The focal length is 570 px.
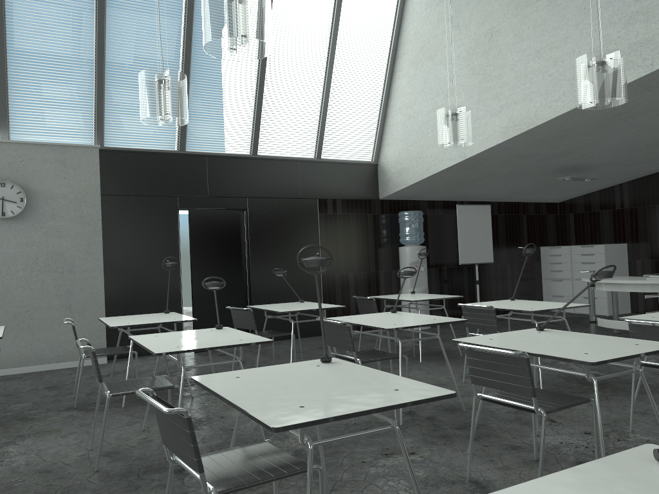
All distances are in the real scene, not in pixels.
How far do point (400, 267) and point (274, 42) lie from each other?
3.67m

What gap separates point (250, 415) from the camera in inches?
71.9

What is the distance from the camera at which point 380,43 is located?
8.20m

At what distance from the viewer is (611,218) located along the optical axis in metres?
9.76

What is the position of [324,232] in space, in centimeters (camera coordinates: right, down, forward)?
(-8, -21, 826)

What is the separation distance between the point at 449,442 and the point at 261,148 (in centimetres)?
536

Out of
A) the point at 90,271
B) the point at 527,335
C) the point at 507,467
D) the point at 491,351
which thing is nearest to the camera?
the point at 491,351

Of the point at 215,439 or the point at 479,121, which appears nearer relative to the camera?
the point at 215,439

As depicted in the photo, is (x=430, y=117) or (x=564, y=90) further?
(x=430, y=117)

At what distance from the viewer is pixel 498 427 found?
3699 millimetres

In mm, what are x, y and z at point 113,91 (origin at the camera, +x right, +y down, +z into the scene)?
(-2565, -1846, 6780)

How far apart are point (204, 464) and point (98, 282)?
16.5 feet

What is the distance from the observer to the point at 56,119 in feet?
21.6

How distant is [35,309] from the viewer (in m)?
6.26

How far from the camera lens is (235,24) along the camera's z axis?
285 centimetres

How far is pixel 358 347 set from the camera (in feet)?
23.1

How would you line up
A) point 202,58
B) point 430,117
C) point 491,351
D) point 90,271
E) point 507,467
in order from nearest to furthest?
point 491,351, point 507,467, point 90,271, point 202,58, point 430,117

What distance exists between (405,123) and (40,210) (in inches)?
191

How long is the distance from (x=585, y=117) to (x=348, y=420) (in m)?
4.18

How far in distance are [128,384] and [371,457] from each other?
5.04ft

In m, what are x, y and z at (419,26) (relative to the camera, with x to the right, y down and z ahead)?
(1.24, -3.05, 7.90)

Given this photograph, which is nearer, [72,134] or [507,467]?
[507,467]

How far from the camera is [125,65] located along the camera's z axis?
6.76 m
